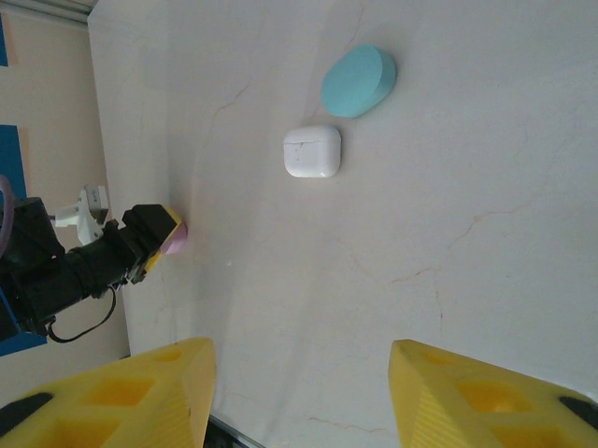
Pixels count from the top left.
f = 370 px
Operator: Is the Euclidean distance from the gripper fingertips to the blue case at (358, 81) at most 4 inches?
Robot: No.
Operator: In the photo, does the white case at (313, 152) sit to the right or to the left of the fingertips?
Robot: Right.
Operator: Please state whether the blue case at (358, 81) is down or up from the white case at (313, 152) in the image frame.
Robot: Up.
Operator: Determine whether a 7 inches forward translation of the gripper leaves the fingertips short of the point level with the white case at (313, 152).
Robot: Yes.
